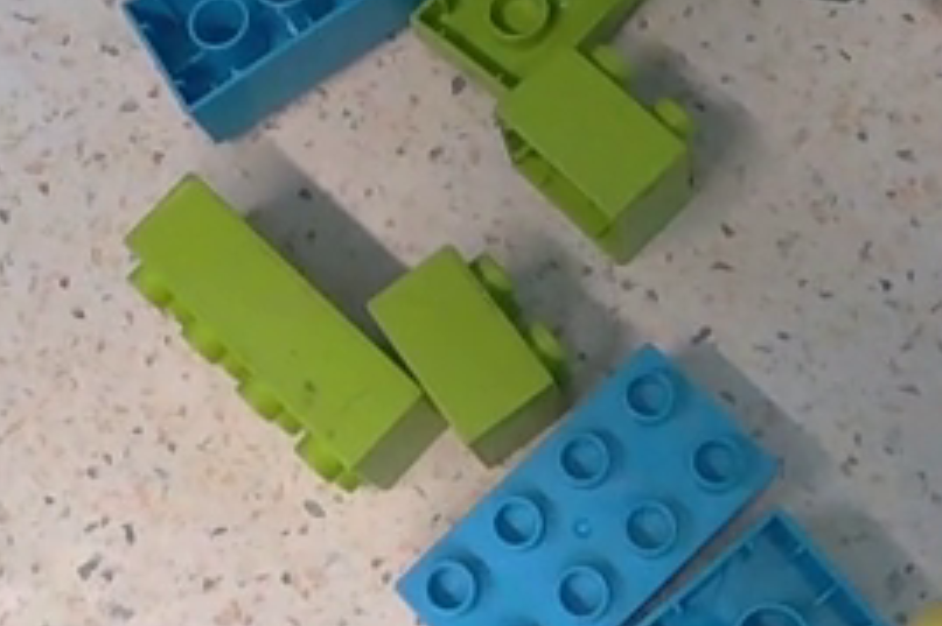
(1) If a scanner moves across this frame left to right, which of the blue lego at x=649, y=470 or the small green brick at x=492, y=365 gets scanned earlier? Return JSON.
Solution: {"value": "the small green brick"}
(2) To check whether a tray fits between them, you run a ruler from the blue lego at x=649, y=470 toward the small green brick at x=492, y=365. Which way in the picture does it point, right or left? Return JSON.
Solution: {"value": "left"}
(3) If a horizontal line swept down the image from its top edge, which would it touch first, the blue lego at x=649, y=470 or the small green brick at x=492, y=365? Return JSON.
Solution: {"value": "the small green brick"}
